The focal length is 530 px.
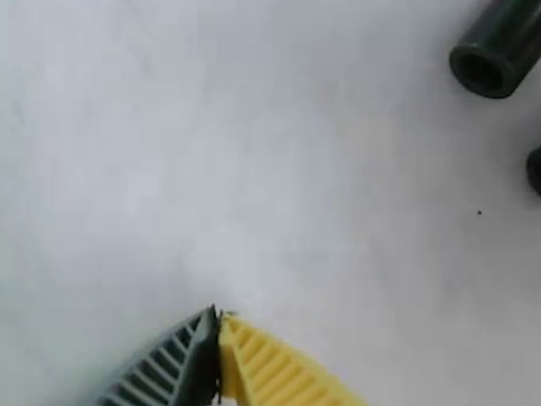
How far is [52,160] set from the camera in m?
0.139

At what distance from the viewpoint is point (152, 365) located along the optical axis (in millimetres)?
103

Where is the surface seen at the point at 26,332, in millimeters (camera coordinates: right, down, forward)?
(-62, 33, 132)

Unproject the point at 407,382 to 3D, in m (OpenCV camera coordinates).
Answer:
(0.035, 0.046, 0.136)

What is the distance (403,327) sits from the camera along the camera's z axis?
0.138m

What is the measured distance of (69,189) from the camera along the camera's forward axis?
13.8 cm

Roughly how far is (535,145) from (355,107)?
0.160 feet

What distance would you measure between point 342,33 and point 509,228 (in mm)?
68

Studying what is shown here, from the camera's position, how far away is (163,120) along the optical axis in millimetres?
142

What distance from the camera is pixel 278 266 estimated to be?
138 mm

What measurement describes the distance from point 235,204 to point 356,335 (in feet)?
0.151

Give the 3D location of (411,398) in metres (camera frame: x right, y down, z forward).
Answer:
(0.036, 0.050, 0.136)

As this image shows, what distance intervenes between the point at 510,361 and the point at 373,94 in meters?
0.078

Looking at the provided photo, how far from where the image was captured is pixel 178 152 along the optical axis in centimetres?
14.1

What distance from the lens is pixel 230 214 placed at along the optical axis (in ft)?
0.458

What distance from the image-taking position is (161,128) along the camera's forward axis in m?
0.142

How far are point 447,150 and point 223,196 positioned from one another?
0.199 feet
